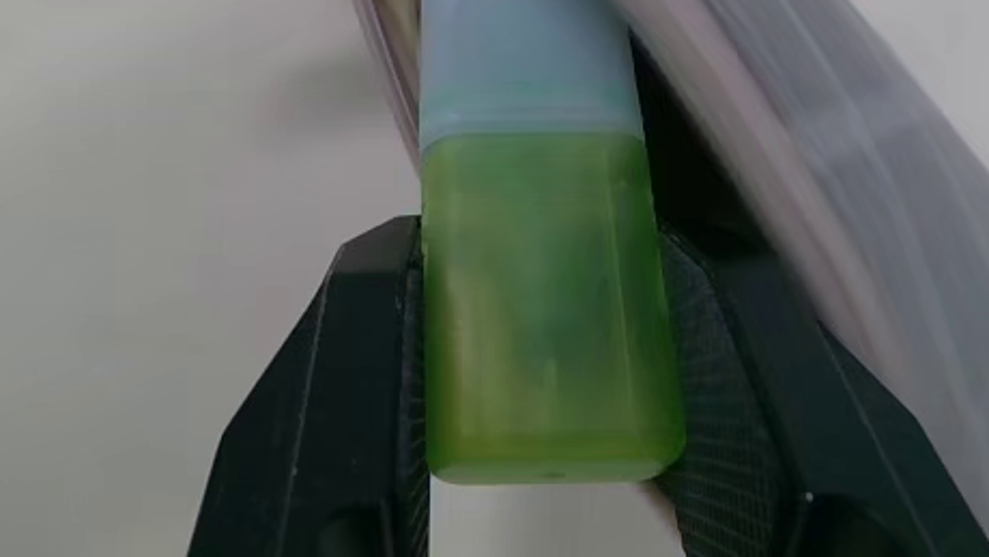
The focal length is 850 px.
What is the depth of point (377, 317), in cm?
7.3
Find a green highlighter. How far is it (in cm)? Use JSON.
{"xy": [551, 364], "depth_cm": 8.1}
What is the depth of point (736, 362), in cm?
6.9
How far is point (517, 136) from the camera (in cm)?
9.1
